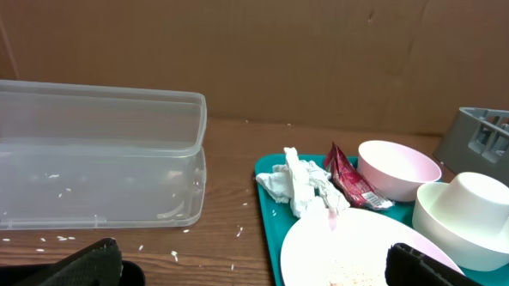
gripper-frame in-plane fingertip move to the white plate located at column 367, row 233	13 cm right, then 15 cm down
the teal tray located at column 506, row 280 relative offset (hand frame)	28 cm right, then 19 cm down, then 15 cm forward
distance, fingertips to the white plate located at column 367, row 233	27 cm
